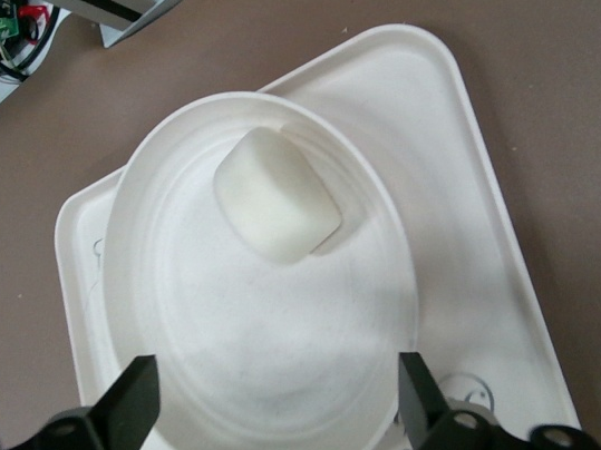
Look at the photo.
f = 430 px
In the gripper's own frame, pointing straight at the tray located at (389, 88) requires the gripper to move up.
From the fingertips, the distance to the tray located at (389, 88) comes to 13 cm.
